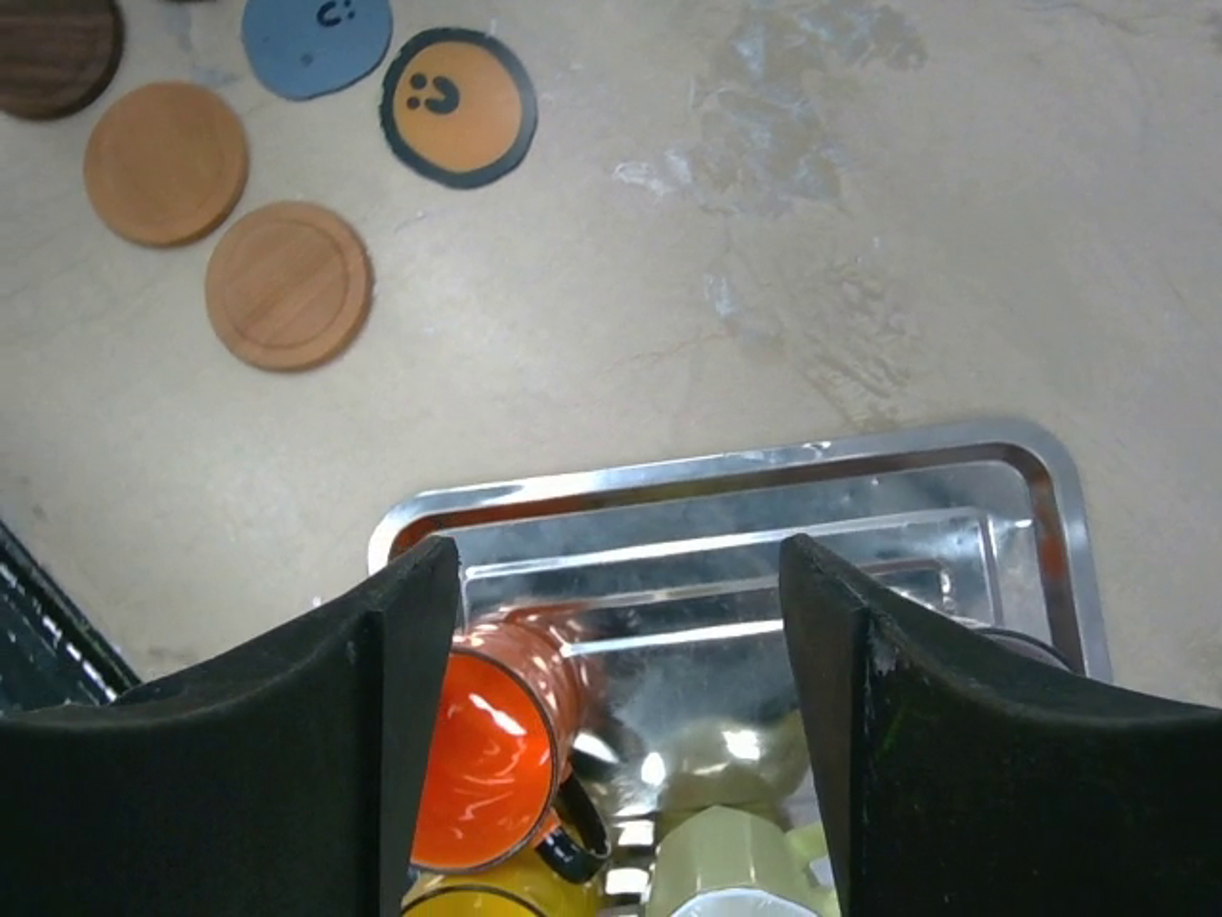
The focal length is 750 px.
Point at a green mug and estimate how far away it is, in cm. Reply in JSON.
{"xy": [728, 864], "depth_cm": 27.5}
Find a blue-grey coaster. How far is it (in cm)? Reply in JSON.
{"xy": [312, 48], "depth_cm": 40.5}
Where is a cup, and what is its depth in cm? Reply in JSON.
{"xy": [510, 711], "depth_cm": 29.3}
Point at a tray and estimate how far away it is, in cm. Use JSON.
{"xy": [652, 558], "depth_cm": 37.8}
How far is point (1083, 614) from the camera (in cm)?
35.4
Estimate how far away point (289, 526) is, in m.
0.391
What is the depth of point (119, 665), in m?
0.392
